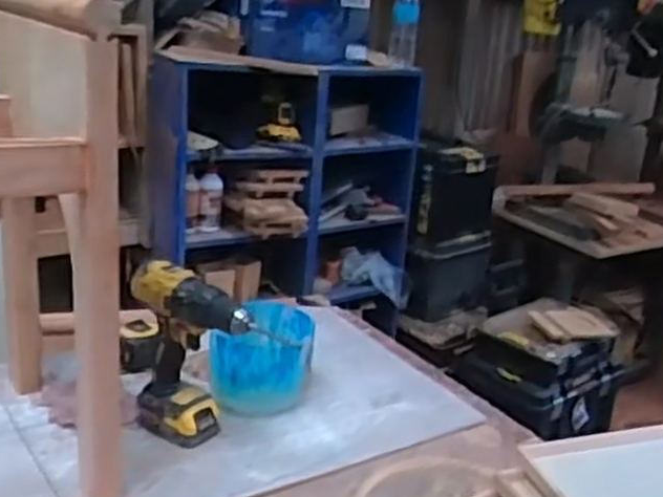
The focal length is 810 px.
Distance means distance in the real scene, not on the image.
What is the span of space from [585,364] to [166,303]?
6.117 feet

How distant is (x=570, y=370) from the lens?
2.559 metres

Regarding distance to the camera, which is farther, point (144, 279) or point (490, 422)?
point (490, 422)

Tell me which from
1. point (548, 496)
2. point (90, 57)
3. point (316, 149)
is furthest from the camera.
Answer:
point (316, 149)

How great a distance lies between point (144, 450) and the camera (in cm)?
108.1

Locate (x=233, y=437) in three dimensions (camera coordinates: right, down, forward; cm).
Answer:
(-13.3, 25.9, 112.6)

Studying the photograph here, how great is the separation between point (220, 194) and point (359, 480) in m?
1.378

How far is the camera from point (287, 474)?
3.533 feet

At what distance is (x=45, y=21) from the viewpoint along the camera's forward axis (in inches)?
35.12

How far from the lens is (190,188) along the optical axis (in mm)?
2244

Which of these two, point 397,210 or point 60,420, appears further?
point 397,210

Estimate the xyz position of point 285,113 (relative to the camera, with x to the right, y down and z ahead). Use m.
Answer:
(-0.129, -0.388, 2.362)

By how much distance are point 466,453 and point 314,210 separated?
4.444 ft

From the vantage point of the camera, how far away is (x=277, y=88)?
233.4 centimetres

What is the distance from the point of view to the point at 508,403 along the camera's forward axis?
2.603m

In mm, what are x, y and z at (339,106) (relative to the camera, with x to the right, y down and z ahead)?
(27, -457, 2624)

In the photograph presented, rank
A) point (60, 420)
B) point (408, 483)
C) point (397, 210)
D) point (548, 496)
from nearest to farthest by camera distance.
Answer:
point (548, 496) → point (408, 483) → point (60, 420) → point (397, 210)

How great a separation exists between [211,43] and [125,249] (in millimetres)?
631

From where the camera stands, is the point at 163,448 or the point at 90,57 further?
the point at 163,448

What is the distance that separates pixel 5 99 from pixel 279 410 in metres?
0.551

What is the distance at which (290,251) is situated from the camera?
2.446 metres

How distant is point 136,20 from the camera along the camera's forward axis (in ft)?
7.048

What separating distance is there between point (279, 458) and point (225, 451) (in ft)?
0.238
